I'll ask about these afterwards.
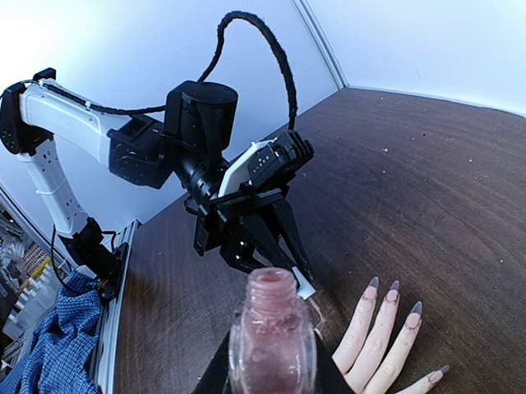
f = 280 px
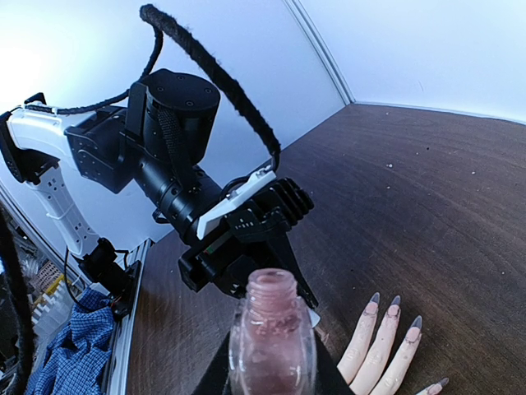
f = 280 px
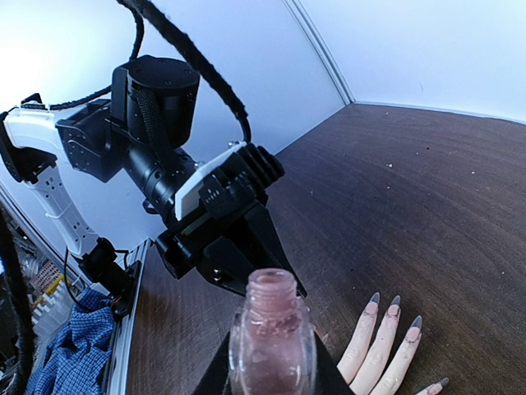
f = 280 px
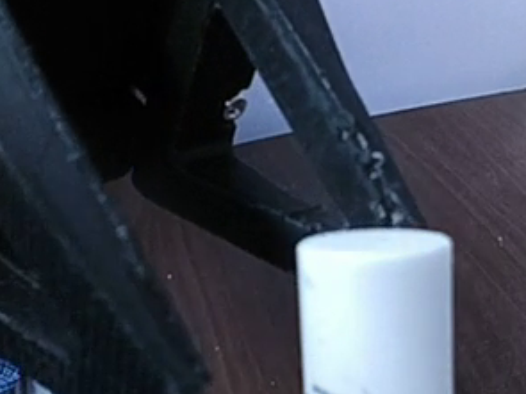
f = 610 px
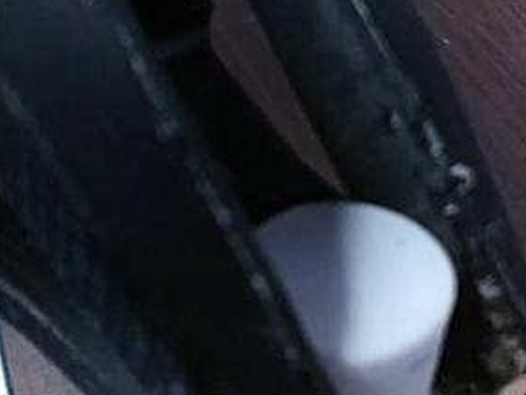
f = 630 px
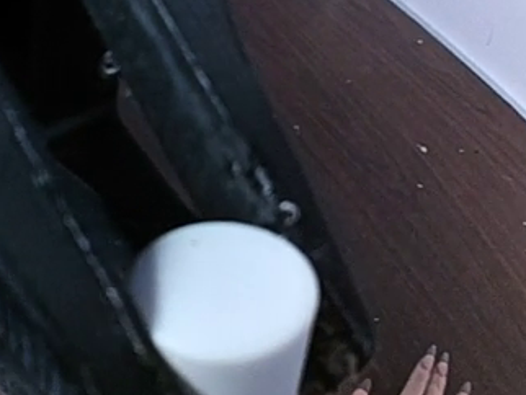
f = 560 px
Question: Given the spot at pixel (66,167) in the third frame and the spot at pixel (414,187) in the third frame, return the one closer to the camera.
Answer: spot at pixel (414,187) in the third frame

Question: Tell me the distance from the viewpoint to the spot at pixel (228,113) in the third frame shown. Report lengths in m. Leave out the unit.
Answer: 0.717

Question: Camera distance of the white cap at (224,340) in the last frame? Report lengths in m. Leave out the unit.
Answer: 0.042

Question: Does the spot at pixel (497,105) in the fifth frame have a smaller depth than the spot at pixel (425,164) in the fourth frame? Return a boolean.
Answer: True

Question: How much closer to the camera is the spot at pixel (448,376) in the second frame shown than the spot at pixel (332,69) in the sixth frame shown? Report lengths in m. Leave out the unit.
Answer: 0.512

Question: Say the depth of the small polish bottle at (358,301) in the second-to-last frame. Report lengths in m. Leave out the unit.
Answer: 0.043

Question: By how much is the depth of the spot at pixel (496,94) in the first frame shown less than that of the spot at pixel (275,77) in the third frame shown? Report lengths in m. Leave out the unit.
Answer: 0.398

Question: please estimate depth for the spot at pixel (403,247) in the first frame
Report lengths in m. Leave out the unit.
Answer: 0.258

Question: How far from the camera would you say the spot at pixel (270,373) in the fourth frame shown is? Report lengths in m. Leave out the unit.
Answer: 0.453

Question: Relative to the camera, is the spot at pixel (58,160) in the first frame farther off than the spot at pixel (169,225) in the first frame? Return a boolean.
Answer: False

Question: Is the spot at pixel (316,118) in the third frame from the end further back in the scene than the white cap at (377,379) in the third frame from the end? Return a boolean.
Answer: True

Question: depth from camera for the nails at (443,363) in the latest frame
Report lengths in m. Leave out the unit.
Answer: 0.405

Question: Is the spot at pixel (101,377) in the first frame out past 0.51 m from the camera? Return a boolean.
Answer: False

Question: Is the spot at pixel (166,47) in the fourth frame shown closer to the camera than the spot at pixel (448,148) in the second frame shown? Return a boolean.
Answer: True

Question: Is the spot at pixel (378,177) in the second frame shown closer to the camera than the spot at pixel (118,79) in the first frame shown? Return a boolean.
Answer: True

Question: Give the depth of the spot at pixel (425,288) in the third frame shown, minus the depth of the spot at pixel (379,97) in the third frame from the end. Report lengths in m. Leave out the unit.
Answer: -0.611

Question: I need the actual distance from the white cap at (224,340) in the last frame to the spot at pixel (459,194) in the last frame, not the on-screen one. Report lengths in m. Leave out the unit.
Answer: 0.555

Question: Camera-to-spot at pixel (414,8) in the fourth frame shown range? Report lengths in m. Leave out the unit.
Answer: 0.774

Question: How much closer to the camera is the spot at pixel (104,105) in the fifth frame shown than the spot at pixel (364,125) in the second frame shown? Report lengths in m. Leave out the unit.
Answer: 0.540

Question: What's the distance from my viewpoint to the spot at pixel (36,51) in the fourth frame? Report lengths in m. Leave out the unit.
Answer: 0.108

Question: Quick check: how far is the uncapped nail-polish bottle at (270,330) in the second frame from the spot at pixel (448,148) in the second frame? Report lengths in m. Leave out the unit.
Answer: 0.409

